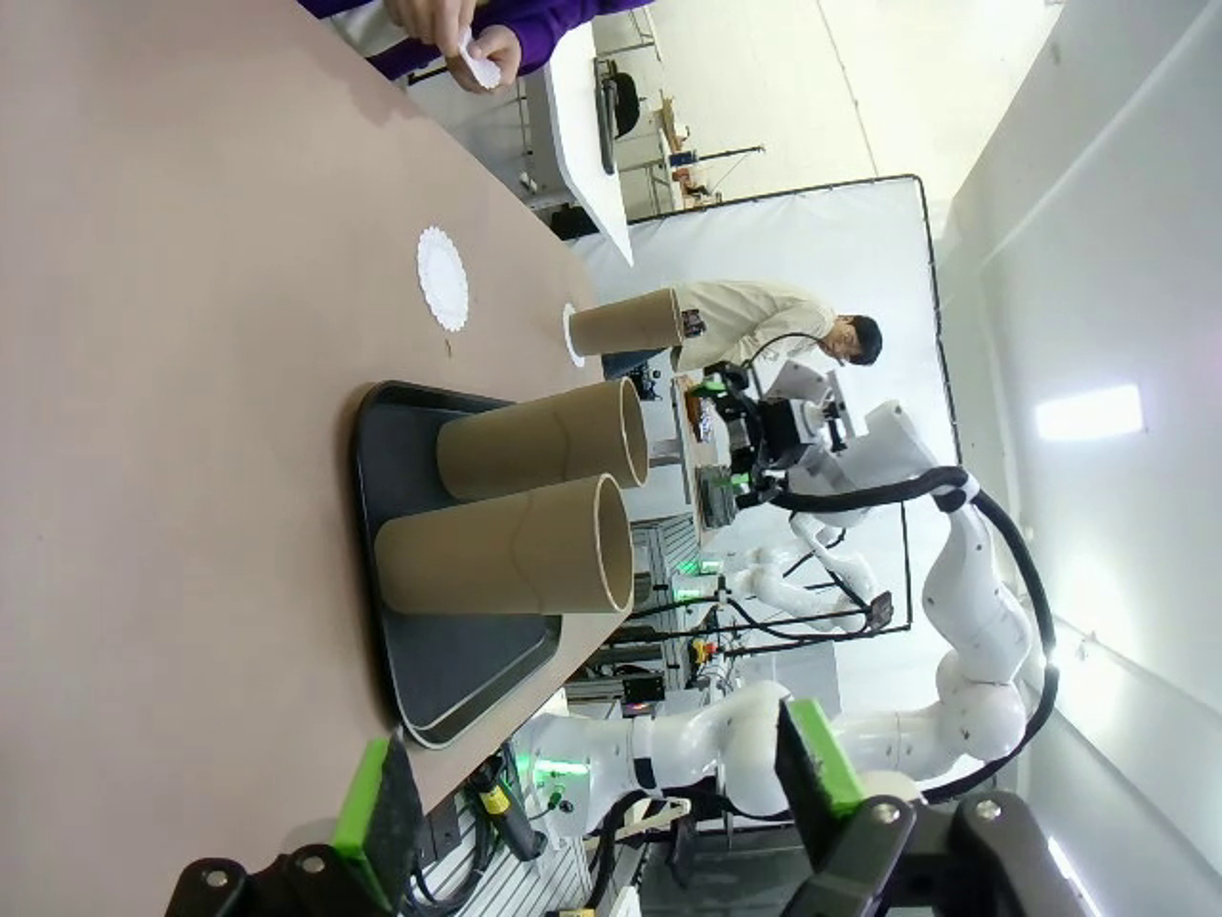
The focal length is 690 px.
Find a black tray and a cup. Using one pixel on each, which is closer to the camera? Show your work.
Black tray: at (447, 663), depth ≈ 50.9 cm
Cup: at (548, 549), depth ≈ 38.3 cm
Depths: 38.3 < 50.9
Closer: cup
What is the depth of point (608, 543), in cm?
45.5
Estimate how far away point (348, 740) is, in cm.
37.6
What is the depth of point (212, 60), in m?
0.306
